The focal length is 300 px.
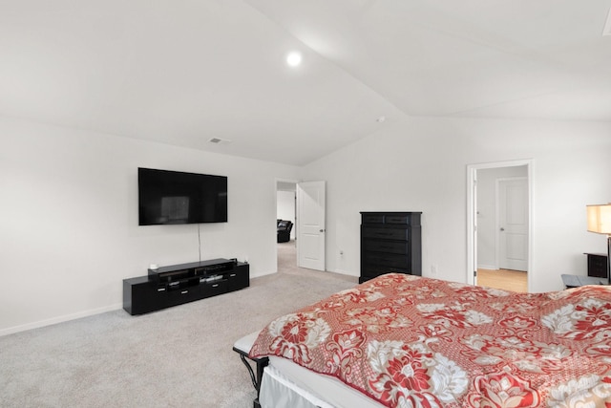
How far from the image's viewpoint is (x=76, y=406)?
1983 mm

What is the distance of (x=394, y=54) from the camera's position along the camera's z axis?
261 cm

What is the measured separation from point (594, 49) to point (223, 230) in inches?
188

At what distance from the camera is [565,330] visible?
1.52 metres

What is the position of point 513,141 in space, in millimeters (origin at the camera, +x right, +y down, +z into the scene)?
(2767, -827, 3980)

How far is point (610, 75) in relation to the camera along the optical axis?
218cm

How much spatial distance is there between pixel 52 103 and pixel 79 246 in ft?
5.37

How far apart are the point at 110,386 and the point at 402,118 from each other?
4944 millimetres

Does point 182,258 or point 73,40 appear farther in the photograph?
point 182,258

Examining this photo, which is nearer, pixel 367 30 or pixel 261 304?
pixel 367 30

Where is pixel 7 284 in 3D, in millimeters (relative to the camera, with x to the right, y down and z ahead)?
(-3153, 847, 3156)

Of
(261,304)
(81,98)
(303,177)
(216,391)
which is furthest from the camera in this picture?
(303,177)

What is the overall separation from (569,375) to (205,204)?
441cm

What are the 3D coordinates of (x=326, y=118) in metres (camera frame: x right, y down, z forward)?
(0.31, -1.27, 4.48)

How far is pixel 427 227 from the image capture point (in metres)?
4.80

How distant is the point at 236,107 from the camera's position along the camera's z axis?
12.2 feet

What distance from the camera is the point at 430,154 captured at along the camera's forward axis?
187 inches

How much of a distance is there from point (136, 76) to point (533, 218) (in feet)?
15.9

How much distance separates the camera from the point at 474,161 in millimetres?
4328

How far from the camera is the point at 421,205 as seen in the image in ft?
16.0

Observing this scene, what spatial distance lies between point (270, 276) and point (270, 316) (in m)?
2.06

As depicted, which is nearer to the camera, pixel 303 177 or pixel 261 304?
pixel 261 304

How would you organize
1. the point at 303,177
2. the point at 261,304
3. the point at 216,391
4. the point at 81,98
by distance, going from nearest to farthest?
the point at 216,391 < the point at 81,98 < the point at 261,304 < the point at 303,177
